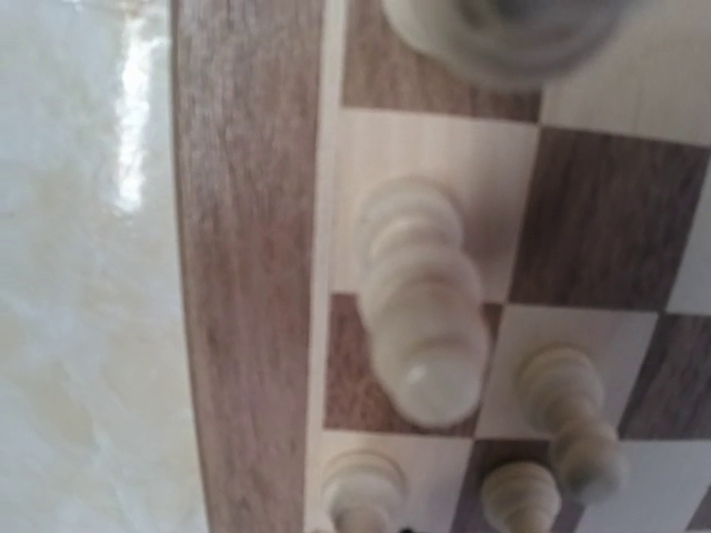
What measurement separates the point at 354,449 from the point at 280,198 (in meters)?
0.05

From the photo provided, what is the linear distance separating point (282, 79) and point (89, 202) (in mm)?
60

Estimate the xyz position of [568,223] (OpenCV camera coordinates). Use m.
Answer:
(0.035, -0.007, 0.088)

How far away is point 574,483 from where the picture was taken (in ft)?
0.26

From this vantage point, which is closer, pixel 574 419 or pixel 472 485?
pixel 574 419

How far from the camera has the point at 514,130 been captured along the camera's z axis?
8.2 centimetres

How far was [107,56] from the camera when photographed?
0.333 ft

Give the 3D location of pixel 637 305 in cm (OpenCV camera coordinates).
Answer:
(5.1, 0.7, 9.4)

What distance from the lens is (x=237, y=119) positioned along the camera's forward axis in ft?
0.27

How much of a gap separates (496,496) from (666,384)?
4.0 cm

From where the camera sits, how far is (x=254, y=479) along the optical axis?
4.53 inches

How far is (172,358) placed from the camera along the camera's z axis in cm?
13.2

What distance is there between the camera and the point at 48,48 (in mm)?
101

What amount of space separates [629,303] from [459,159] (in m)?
0.04

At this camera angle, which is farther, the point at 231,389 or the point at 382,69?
the point at 231,389

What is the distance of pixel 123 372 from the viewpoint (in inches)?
5.30

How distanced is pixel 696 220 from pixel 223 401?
91mm

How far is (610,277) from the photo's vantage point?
91 mm

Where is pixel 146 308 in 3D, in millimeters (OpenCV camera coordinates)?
(-47, 9, 126)

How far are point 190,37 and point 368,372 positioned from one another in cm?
6.4
